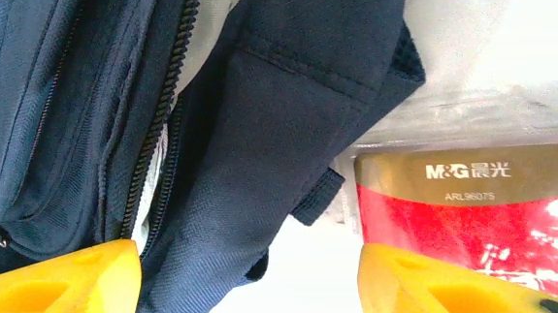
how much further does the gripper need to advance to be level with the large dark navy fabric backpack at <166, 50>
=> 22 mm.
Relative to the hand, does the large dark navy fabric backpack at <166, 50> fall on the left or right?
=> Left.
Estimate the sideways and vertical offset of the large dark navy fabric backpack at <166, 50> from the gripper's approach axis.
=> Left: 21 mm, up: 47 mm.
